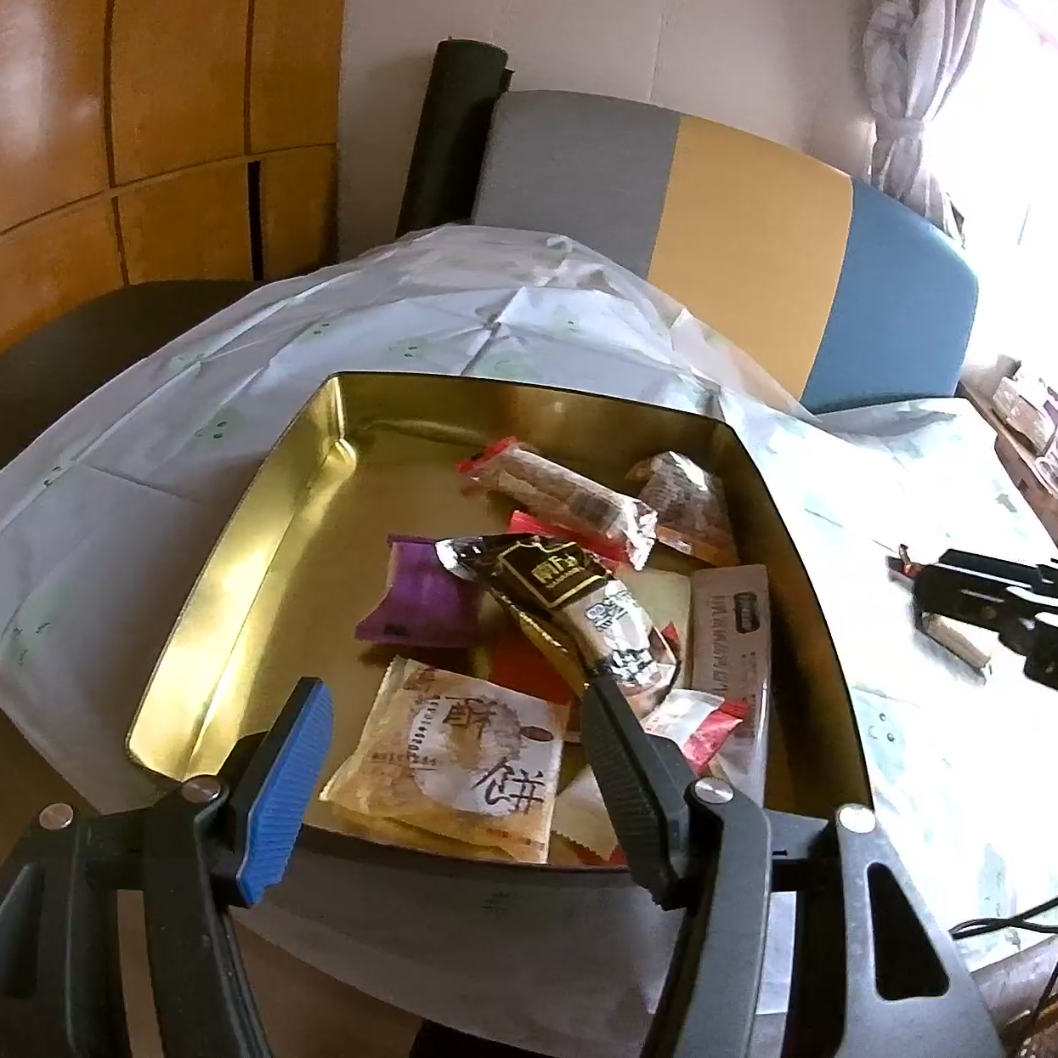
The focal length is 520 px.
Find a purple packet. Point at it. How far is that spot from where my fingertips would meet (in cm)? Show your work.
Where the fingertips would meet: at (454, 683), depth ≈ 13.1 cm
Purple packet: at (427, 607), depth ≈ 23.1 cm
Forward = object depth - fingertip depth = 23.1 - 13.1 = 10.0 cm
Right of the fingertips ≈ -1.2 cm
Down from the fingertips ≈ -0.8 cm
Distance = sqrt(forward^2 + right^2 + down^2) = sqrt(10.0^2 + (-1.2)^2 + (-0.8)^2) = 10.1 cm
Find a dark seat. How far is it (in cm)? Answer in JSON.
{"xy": [68, 346], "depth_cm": 50.4}
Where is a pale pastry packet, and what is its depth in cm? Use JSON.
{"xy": [455, 756], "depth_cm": 18.2}
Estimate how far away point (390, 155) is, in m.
1.12
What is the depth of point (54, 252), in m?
0.55
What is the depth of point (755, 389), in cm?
85.7
